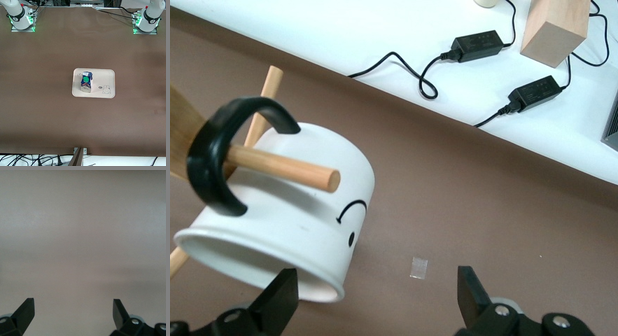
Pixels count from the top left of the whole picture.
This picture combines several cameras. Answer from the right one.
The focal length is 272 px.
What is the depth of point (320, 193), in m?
0.145
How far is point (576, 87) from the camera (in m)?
0.625
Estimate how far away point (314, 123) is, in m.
0.473
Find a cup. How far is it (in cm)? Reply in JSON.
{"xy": [288, 216], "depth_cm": 13.1}
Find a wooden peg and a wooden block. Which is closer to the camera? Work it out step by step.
Wooden peg: at (285, 166), depth ≈ 10.9 cm
Wooden block: at (555, 30), depth ≈ 55.4 cm
Depths: 10.9 < 55.4
Closer: wooden peg
